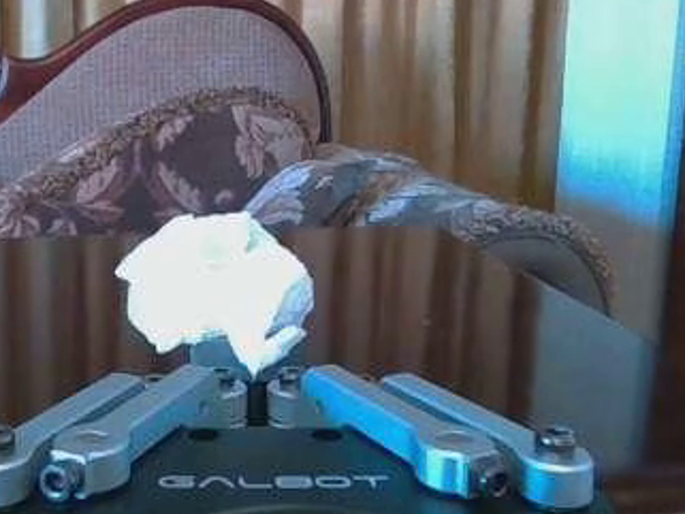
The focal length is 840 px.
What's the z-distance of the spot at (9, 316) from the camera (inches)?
The spot at (9, 316) sits about 21.1 in away.
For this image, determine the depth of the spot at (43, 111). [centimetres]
176.5 cm.
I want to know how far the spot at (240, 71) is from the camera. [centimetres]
About 183.9 cm.
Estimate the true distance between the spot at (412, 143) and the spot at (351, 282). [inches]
That's roughly 81.8 in.
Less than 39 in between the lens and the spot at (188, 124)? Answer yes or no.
no
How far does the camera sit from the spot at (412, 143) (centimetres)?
Maybe 269.6 cm.
